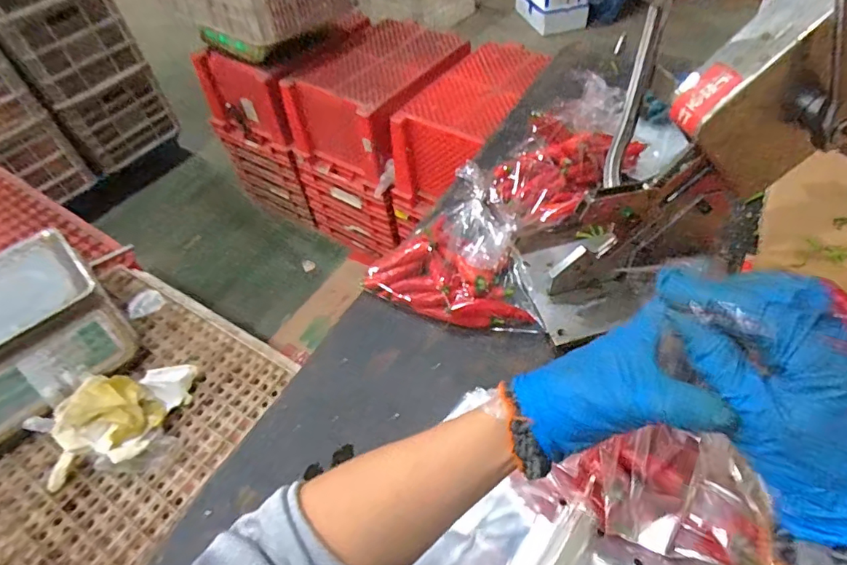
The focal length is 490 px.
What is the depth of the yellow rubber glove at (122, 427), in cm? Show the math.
Edges: (59, 404), (188, 403)
Real size ≈ 20.2 cm
Size in the image = √((188 − 59)² + (404 − 403)²) = 129 px
Depth = focal length × real size ÷ size in the image = 490 × 20.2 ÷ 129 = 76.7 cm
